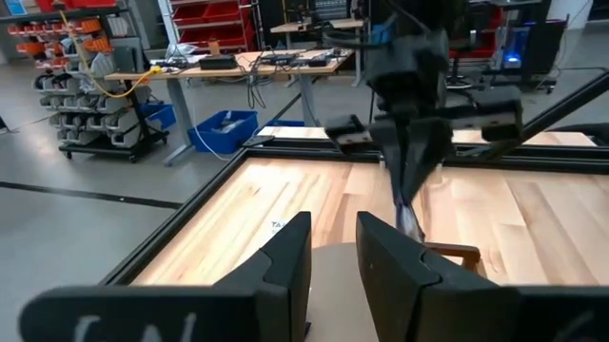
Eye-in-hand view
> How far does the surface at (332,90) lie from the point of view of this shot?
The depth is 384.5 cm.
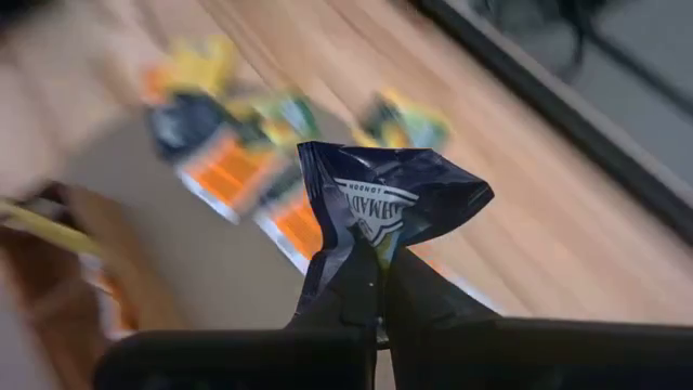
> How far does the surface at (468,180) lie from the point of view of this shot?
The depth is 9.9 cm.
